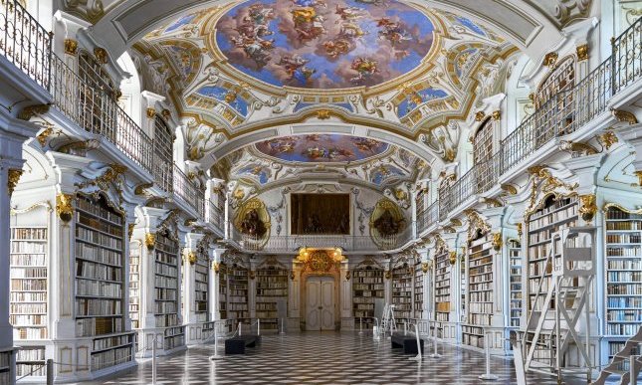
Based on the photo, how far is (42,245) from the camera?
12625mm

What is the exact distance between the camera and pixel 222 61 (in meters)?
20.3

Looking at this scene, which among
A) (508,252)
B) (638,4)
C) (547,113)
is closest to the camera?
(638,4)

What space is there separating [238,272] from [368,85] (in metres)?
13.8

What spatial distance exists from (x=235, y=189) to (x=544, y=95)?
20.6 meters

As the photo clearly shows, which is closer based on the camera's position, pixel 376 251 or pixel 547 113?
pixel 547 113

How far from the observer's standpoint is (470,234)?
21031mm

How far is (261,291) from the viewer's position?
1374 inches

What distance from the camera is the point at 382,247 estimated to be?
35.2 metres

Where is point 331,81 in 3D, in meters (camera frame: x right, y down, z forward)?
(0.31, -3.17, 22.50)

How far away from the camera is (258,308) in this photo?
3466 cm

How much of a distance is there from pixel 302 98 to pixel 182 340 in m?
7.78

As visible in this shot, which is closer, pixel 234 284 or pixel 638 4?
pixel 638 4

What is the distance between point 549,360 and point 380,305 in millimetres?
16362

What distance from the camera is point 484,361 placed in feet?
53.9

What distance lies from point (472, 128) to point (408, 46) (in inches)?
145

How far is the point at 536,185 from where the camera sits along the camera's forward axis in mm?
14898

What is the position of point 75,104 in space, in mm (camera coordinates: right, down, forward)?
(-3759, -1339, 12109)

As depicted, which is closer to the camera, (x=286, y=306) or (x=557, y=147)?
(x=557, y=147)

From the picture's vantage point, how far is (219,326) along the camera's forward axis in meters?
28.1

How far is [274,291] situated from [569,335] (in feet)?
79.5

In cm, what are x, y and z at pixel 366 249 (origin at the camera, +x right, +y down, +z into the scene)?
(204, 252, 3522)

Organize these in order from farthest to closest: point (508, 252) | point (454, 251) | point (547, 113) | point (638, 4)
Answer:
point (454, 251) > point (508, 252) > point (547, 113) > point (638, 4)
